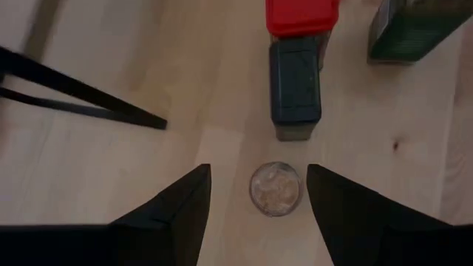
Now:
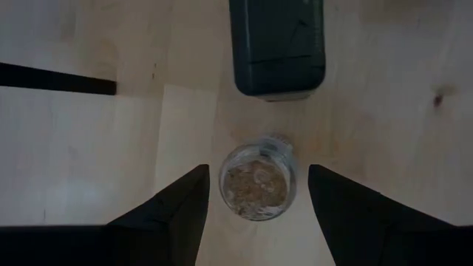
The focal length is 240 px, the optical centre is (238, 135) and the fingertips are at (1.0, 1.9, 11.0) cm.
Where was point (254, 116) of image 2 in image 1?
[269, 152]
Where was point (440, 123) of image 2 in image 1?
[398, 163]
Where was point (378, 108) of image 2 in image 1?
[356, 149]
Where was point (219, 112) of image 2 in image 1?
[243, 148]
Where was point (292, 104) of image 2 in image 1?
[297, 145]
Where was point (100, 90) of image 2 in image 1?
[157, 125]
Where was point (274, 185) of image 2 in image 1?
[289, 186]
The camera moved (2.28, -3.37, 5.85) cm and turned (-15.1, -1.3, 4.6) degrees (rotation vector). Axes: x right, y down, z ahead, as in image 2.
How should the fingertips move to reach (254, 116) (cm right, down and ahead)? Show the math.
In image 1: (269, 152)
Lens distortion: small
Without the rotation = (269, 152) rotated by (15.1, 1.3, -4.6) degrees = (274, 85)
Parallax in y = 85 - 116 = -31 px
Pixels from centre = 85 - 135 = -50 px
Depth = (focal length * move down - pixels from centre * move ahead) / parallax = (240 * (-3.37) - (-50) * 5.85) / (-31) = (-808.8 - (-292.5)) / (-31) = -516.3 / (-31) = 16.7 cm
Right of the camera = (x - centre x) * depth / focal length = (254 - 238) * 16.7 / 240 = 1.1 cm
Down from the camera = (y - centre y) * depth / focal length = (116 - 135) * 16.7 / 240 = -1.3 cm
Offset = (right, down, depth) - fingertips = (1.1, -1.3, 16.7) - (1.0, 1.9, 11.0) = (0.1, -3.2, 5.7) cm
Between the fingers? no
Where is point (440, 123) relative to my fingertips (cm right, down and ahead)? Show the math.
In image 1: (398, 163)
Lens distortion: small
Without the rotation = (398, 163) rotated by (15.1, 1.3, -4.6) degrees = (407, 86)
Parallax in y = 86 - 123 = -37 px
Pixels from centre = 86 - 135 = -49 px
Depth = (focal length * move down - pixels from centre * move ahead) / parallax = (240 * (-3.37) - (-49) * 5.85) / (-37) = (-808.8 - (-286.65)) / (-37) = -522.15 / (-37) = 14.1 cm
Right of the camera = (x - centre x) * depth / focal length = (440 - 238) * 14.1 / 240 = 11.9 cm
Down from the camera = (y - centre y) * depth / focal length = (123 - 135) * 14.1 / 240 = -0.7 cm
Offset = (right, down, depth) - fingertips = (11.9, -0.7, 14.1) - (1.0, 1.9, 11.0) = (10.9, -2.6, 3.1) cm
Between the fingers? no
